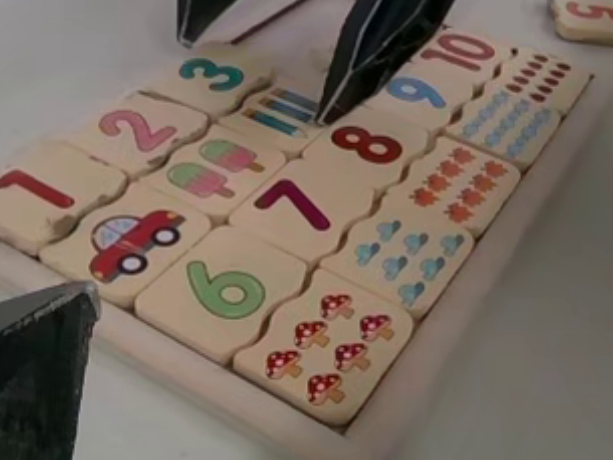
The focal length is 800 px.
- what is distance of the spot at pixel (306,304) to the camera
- Its depth is about 18.1 cm.
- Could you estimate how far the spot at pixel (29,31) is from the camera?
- Somewhere near 26.7 cm.
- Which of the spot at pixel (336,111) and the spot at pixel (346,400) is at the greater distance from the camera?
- Looks like the spot at pixel (336,111).
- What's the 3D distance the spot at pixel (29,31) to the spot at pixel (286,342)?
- About 16.0 cm apart.
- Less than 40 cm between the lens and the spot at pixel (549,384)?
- Yes
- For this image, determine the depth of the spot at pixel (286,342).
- The spot at pixel (286,342) sits about 17.2 cm away.
